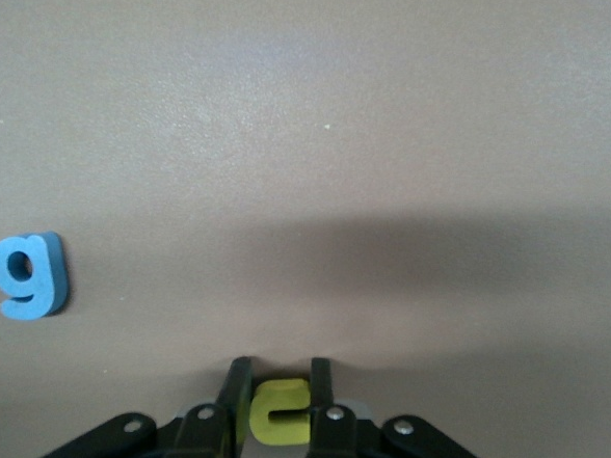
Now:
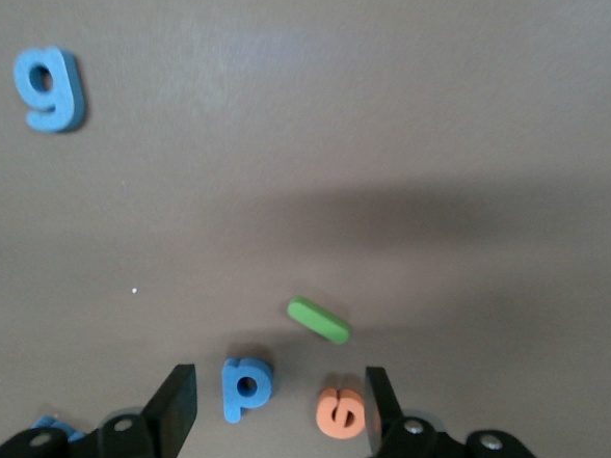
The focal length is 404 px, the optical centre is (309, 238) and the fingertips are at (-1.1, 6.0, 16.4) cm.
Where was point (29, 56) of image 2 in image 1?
[9, 245]
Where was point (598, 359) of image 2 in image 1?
out of view
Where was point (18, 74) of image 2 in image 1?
out of view
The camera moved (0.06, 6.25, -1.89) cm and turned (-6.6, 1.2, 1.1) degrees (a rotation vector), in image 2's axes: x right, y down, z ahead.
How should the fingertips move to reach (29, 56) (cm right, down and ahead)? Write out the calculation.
In image 1: (9, 245)
Lens distortion: small
Corrected for the turn = (9, 245) rotated by (6.6, -1.2, -1.1) degrees = (-6, 204)
Shift in y = 204 - 56 = 148 px
Pixels from centre = 204 - 238 = -34 px
Depth = (focal length × move down - pixels from centre × move ahead) / shift = (404 × 6.25 - (-34) × (-1.89)) / 148 = (2525 - 64.26) / 148 = 2460.74 / 148 = 16.6 cm
Right of the camera ≈ -11.7 cm
Down from the camera ≈ -7.6 cm
From the fingertips = (right, down, depth) - fingertips = (-11.7, -7.6, 16.6) - (-1.1, 6.0, 16.4) = (-10.6, -13.6, 0.2) cm
Between the fingers? no
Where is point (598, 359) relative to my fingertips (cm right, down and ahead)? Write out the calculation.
In image 1: out of view, so can't triangulate
Depth ≈ 19.9 cm
Right of the camera ≈ 14.4 cm
Down from the camera ≈ 6.1 cm
From the fingertips = (right, down, depth) - fingertips = (14.4, 6.1, 19.9) - (-1.1, 6.0, 16.4) = (15.5, 0.1, 3.5) cm
Between the fingers? no
